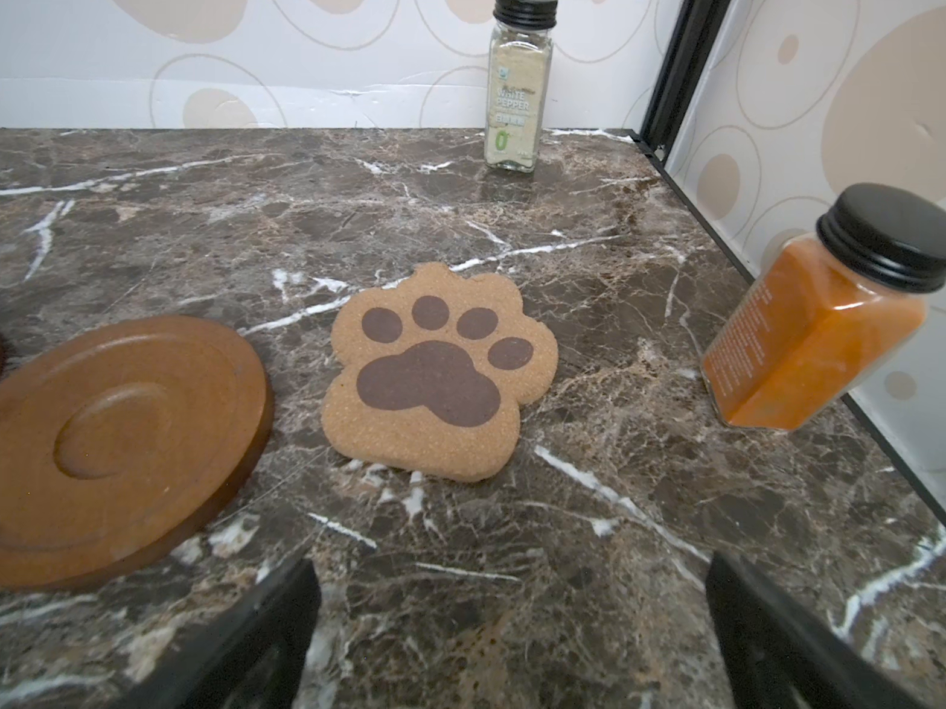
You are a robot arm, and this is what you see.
Would a ruler show the paw coaster as wider than 0.07 m?
[a] No
[b] Yes
b
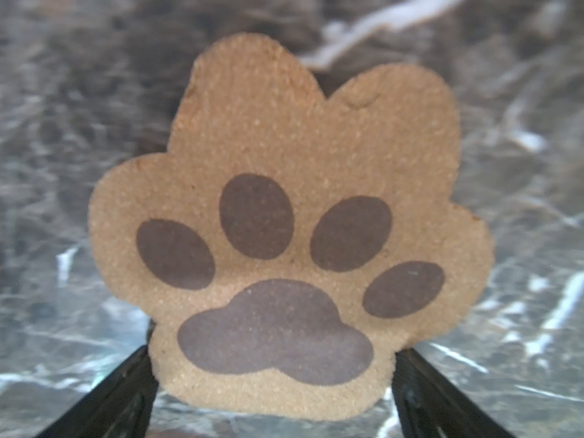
Would a ruler show the brown paw-shaped coaster as wider than 0.08 m?
[a] No
[b] Yes
b
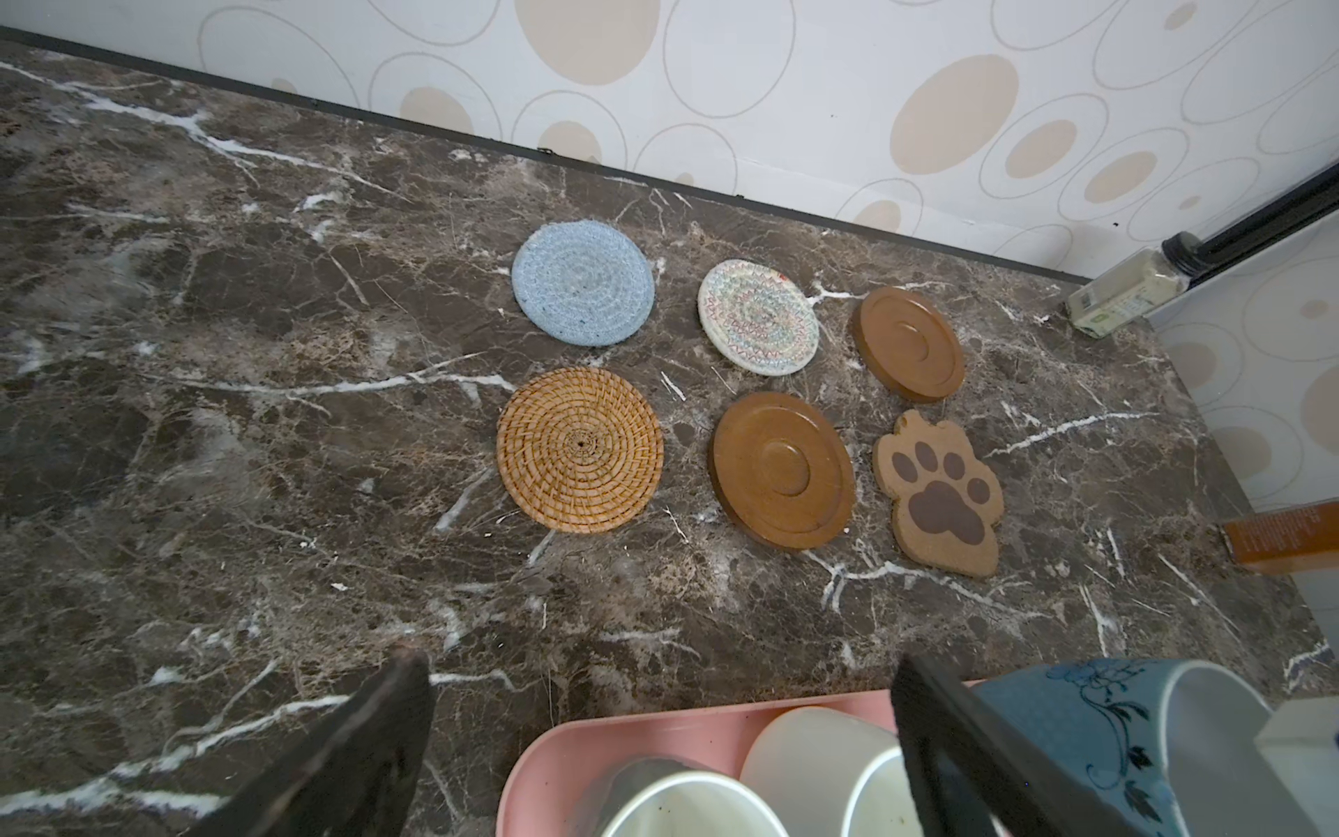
Would a ruler show the tan rattan coaster at (579, 448) as wider than 0.07 m?
[a] Yes
[b] No
a
